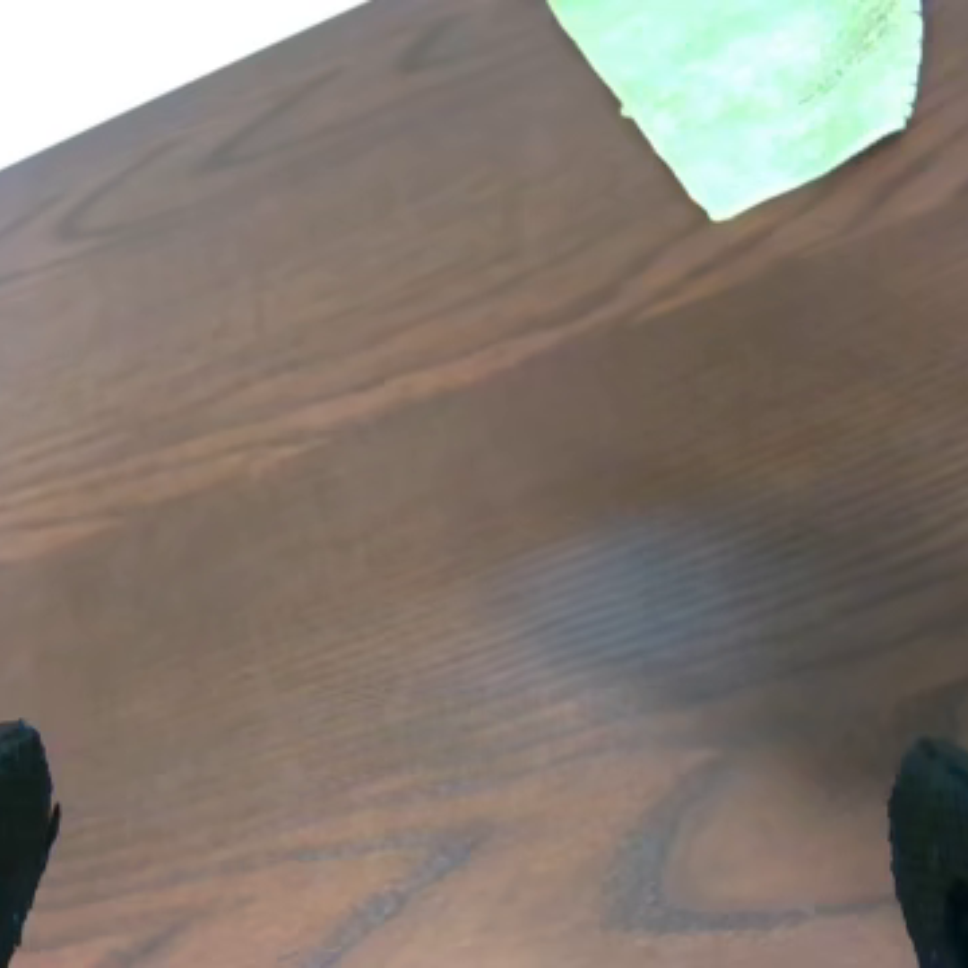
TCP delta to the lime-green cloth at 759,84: right by 5.4 inches; up by 2.8 inches; forward by 15.0 inches
